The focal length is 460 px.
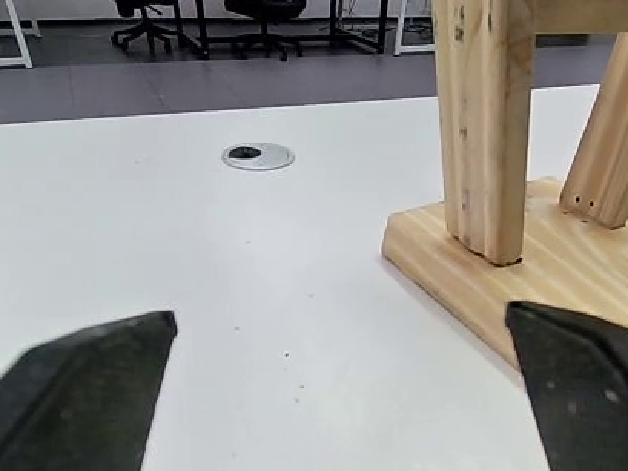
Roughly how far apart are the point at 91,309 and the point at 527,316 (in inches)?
8.10

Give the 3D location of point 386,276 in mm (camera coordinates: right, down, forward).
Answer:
(42, 24, 266)

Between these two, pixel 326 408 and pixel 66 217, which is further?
pixel 66 217

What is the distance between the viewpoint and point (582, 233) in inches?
10.62

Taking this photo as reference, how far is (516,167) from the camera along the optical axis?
0.211 m

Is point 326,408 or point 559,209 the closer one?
point 326,408

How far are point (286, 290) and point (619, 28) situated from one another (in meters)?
0.198

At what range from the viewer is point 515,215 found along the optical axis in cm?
22.1

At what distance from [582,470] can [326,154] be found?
0.369 m

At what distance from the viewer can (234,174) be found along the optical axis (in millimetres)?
372

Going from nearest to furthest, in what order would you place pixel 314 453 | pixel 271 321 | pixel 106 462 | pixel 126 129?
pixel 106 462 < pixel 314 453 < pixel 271 321 < pixel 126 129

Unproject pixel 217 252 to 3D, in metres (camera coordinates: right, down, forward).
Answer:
(-0.058, 0.010, 0.278)

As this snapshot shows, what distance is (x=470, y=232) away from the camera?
23.7cm

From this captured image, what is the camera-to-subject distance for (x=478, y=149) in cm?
21.3

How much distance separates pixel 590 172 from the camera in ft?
0.919

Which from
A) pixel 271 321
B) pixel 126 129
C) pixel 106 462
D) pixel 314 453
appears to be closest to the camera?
pixel 106 462

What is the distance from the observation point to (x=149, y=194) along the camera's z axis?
335mm

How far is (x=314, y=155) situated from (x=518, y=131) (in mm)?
231

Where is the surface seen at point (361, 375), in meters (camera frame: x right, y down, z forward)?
(0.021, 0.062, 0.199)

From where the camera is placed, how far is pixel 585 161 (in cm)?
28.1

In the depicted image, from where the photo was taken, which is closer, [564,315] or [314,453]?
[564,315]

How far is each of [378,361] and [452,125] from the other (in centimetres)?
11.5

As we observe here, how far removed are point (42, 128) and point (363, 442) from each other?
0.397 meters
